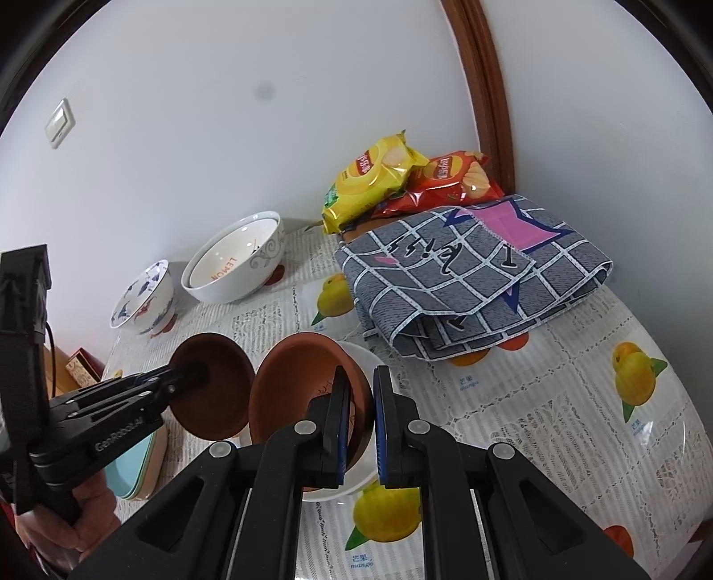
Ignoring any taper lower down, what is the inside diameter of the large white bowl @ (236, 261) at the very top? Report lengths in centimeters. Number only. 18.7
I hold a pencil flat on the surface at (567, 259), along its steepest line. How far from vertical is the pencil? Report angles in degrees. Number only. 67
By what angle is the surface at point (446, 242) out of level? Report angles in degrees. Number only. 31
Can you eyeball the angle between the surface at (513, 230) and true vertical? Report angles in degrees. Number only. 78
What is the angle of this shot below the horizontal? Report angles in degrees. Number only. 40
